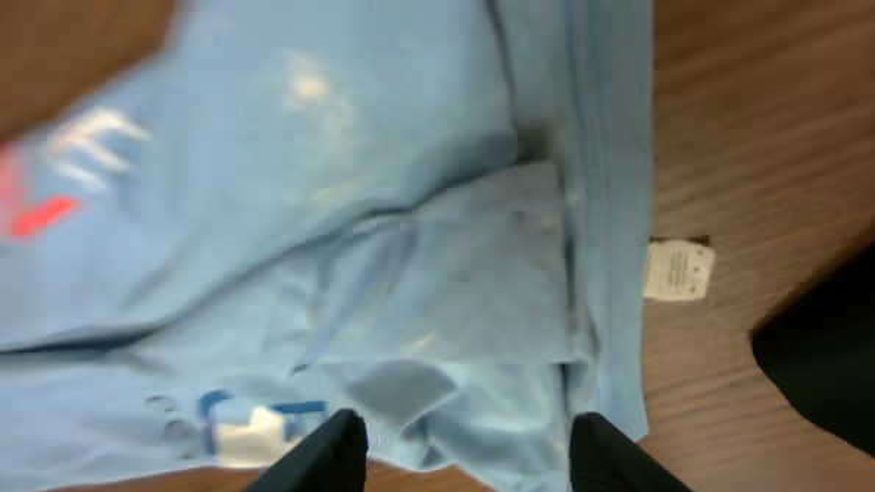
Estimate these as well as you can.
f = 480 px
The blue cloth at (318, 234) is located 11 cm from the end effector's fingertips.
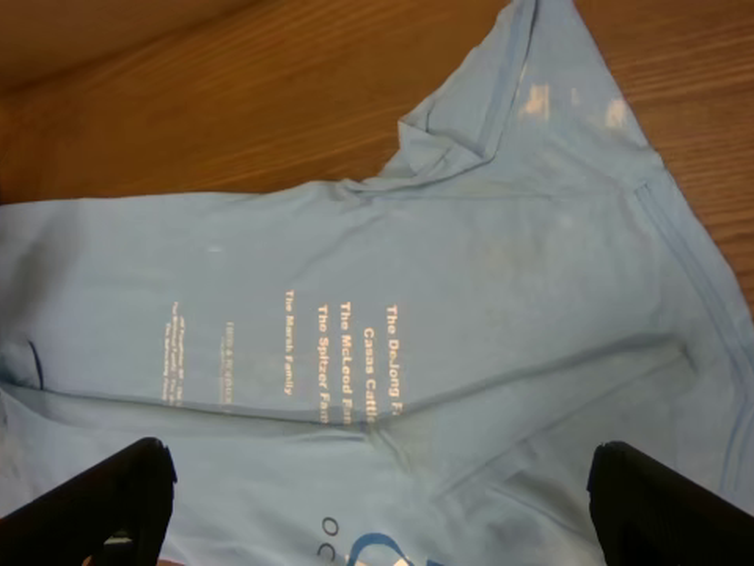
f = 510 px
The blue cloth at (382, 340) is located 30 cm from the end effector's fingertips.
